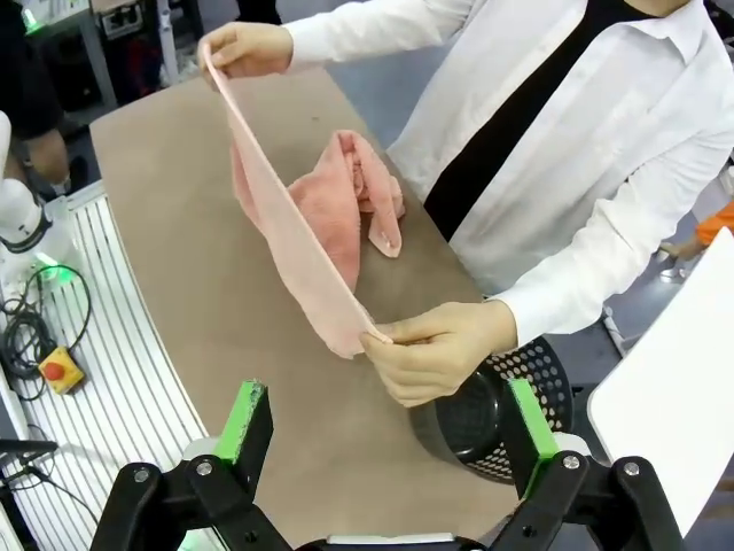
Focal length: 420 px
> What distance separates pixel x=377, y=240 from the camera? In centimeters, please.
It's about 82.2cm away.
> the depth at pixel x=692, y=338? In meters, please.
Estimated at 0.968m.
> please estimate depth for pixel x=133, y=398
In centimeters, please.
Approximately 74.4cm.
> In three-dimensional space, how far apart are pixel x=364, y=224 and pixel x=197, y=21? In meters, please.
My estimate is 2.054m.
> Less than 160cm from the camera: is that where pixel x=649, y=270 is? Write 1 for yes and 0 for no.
0
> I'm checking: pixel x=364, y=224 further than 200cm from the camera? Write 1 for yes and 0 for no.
0
